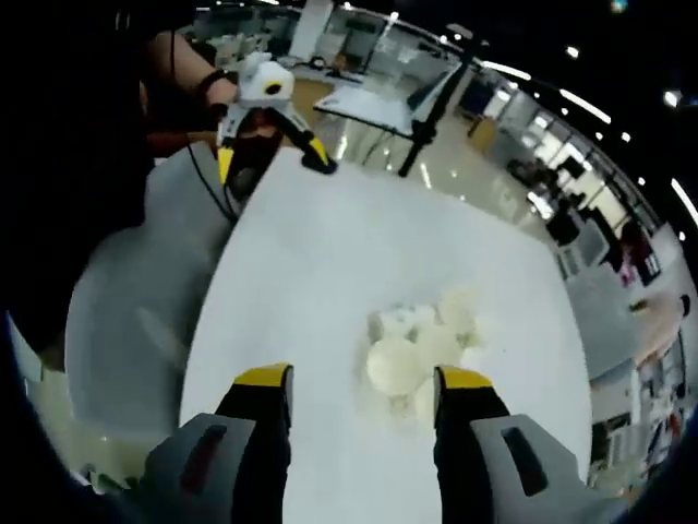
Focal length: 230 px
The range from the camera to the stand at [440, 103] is 542 mm.
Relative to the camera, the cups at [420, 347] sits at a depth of 277 mm.
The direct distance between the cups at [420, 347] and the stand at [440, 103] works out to 670 mm.
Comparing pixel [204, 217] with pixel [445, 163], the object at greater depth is pixel [445, 163].
